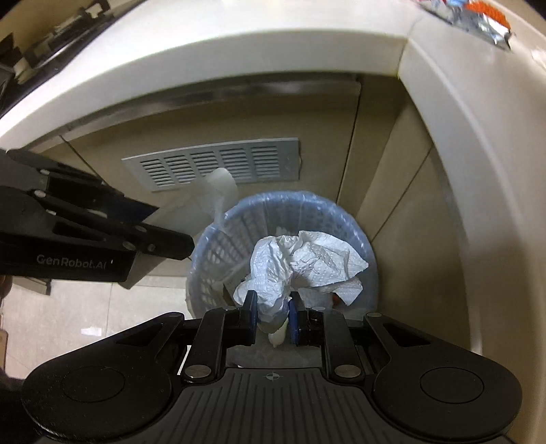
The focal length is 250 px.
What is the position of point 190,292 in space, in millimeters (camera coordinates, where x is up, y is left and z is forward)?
(-73, 102, 313)

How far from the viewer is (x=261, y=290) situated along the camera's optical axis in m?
0.128

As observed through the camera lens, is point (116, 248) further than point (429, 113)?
No

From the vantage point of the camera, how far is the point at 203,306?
1.037 ft

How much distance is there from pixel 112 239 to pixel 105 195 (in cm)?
8.3

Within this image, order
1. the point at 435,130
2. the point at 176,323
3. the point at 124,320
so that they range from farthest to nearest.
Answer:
1. the point at 124,320
2. the point at 435,130
3. the point at 176,323

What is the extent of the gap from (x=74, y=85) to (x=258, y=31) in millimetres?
167

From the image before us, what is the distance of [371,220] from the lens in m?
0.337

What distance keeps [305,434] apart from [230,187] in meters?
0.160

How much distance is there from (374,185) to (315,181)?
80 millimetres

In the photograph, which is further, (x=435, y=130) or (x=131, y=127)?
(x=131, y=127)

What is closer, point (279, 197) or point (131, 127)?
point (131, 127)

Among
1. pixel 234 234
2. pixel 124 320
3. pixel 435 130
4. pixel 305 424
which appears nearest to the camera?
pixel 305 424

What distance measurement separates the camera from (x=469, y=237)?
9.6 centimetres

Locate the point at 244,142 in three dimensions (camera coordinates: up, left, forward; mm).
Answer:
(103, 28, 272)

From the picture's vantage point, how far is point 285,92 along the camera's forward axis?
0.678 ft

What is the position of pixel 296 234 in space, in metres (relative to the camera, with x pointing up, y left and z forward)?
(0.001, -0.041, 0.405)

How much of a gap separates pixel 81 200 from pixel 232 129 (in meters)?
0.170

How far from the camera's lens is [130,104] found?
20.2 cm

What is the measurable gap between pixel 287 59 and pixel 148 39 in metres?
0.125

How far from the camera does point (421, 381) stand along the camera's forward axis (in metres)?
0.047

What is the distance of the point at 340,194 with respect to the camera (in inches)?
14.13

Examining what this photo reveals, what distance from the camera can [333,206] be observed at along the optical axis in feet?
1.107
